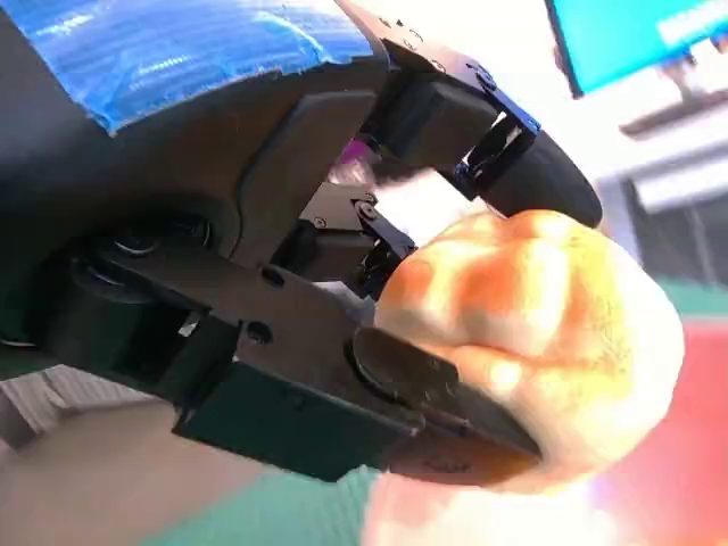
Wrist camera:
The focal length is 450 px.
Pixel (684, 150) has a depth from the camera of 80.0 cm.
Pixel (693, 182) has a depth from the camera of 82.3 cm.
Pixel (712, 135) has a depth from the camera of 77.4 cm.
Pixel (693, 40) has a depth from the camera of 87.1 cm.
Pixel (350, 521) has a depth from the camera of 31.2 cm.
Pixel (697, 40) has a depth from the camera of 87.1 cm.
